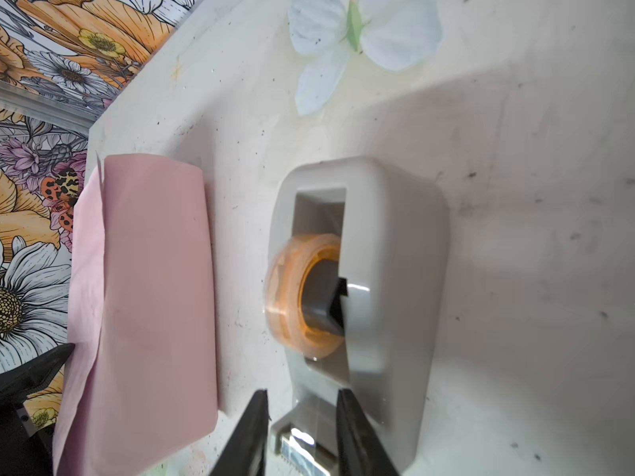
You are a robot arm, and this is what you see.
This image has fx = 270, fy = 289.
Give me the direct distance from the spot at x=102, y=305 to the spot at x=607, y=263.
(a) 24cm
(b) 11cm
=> a
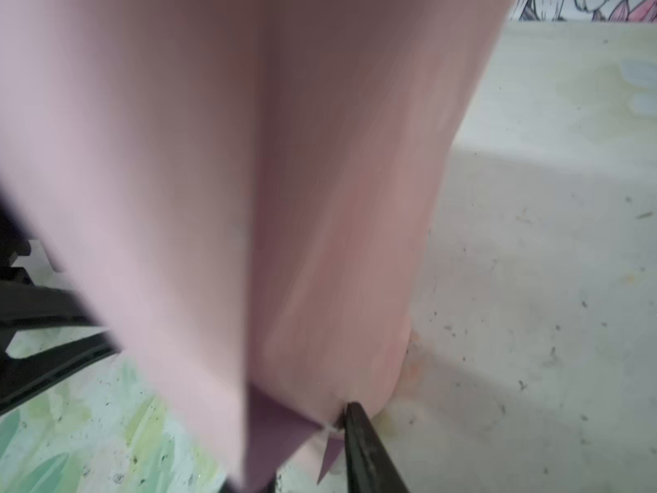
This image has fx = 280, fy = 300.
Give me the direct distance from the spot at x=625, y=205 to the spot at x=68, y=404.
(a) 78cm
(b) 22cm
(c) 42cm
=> c
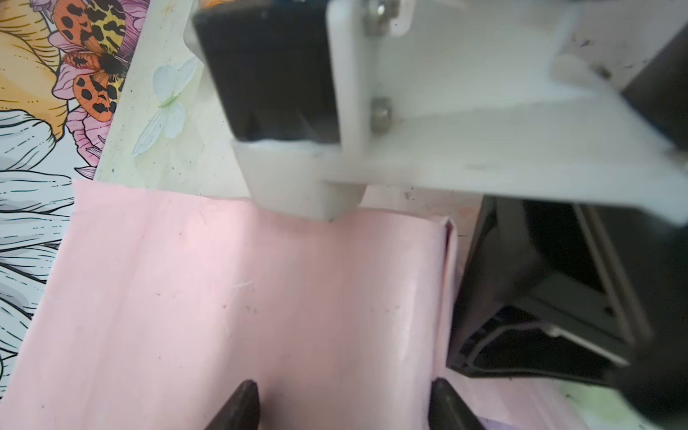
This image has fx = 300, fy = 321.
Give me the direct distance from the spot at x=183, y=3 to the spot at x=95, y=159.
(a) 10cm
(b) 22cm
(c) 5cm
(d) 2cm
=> b
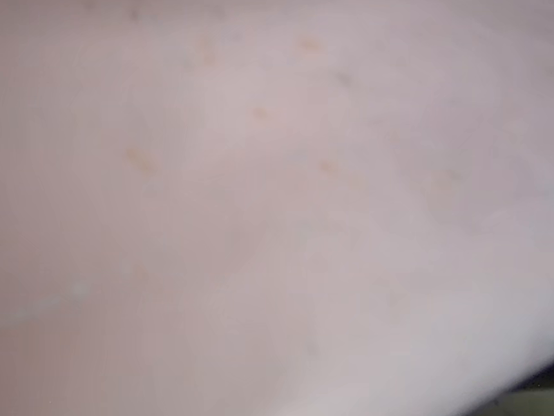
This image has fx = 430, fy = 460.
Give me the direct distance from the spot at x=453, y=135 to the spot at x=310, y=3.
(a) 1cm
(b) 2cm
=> b
